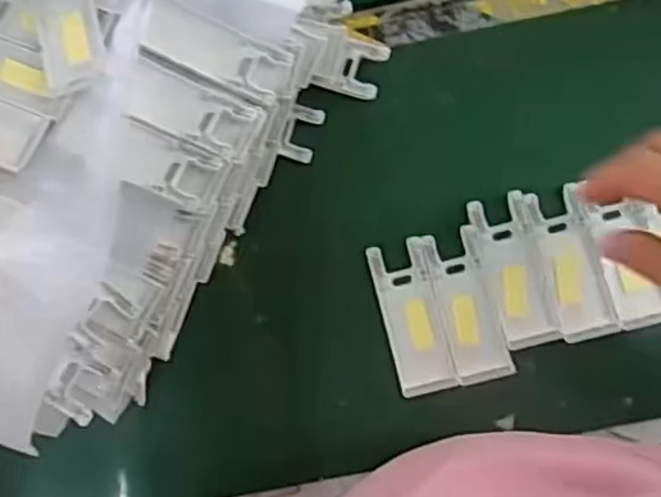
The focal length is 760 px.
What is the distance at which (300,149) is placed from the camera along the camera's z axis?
551 mm

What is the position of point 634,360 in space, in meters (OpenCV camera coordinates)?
(0.212, 0.078, 0.536)

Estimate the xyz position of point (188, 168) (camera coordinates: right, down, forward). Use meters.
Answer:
(-0.089, -0.050, 0.473)

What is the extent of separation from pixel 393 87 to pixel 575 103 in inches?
5.36

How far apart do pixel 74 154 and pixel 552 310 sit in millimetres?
336

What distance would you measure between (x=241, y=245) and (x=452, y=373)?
0.178 m

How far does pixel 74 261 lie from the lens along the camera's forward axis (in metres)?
0.441

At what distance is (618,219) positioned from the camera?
0.544 m

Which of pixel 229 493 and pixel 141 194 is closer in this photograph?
pixel 141 194

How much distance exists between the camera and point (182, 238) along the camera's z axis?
480 mm

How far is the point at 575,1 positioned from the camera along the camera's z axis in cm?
57.1

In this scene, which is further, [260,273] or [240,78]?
[260,273]

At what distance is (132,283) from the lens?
463 mm

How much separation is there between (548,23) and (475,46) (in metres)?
0.059

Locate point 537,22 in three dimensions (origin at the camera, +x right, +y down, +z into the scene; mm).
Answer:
(157, -171, 572)

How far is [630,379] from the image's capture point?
1.752ft

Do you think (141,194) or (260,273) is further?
(260,273)

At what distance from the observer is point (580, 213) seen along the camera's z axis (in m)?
0.542

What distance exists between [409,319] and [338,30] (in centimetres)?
21.7

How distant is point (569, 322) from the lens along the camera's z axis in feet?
1.749

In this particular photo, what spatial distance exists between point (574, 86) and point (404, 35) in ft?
0.433
